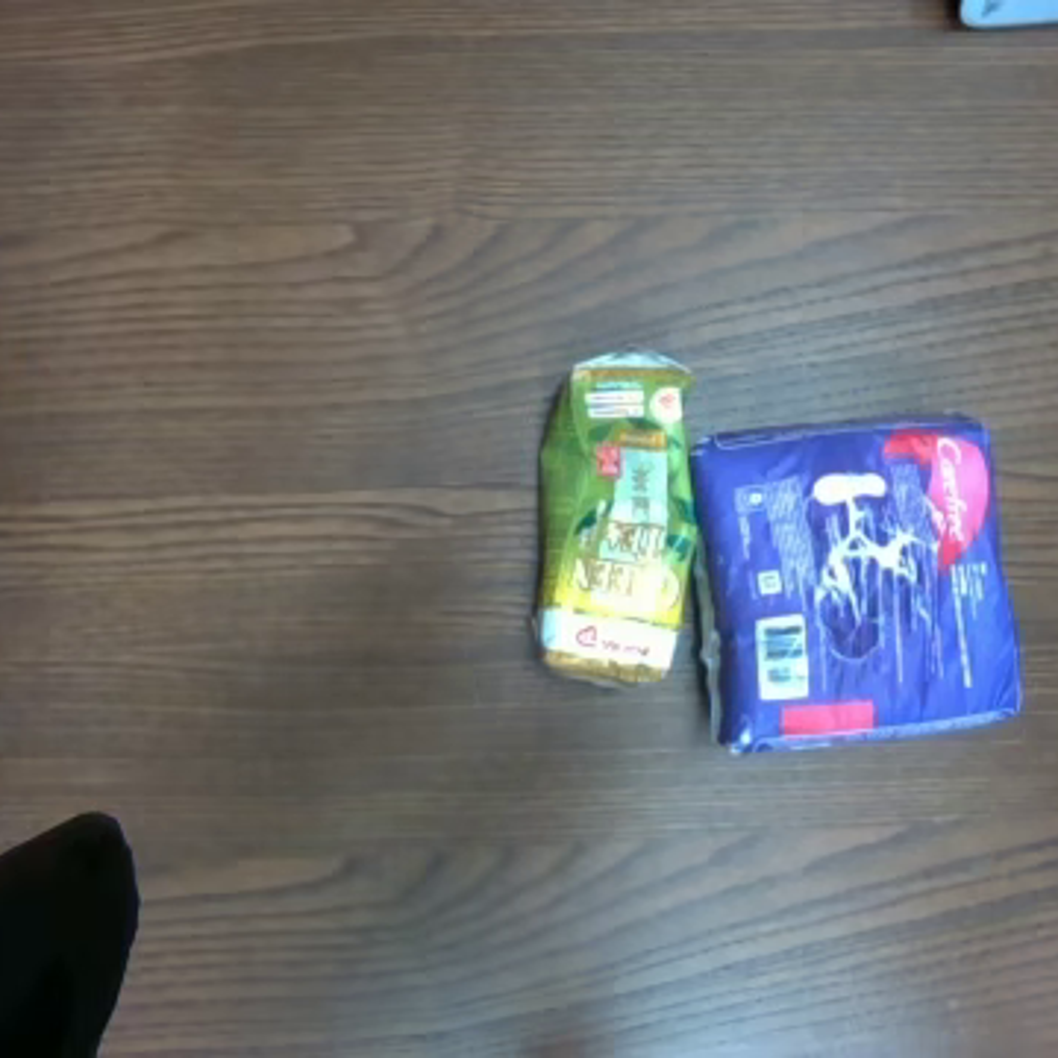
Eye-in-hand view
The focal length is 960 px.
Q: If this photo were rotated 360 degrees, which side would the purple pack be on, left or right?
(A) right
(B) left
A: (A) right
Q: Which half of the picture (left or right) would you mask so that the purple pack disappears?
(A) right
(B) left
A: (A) right
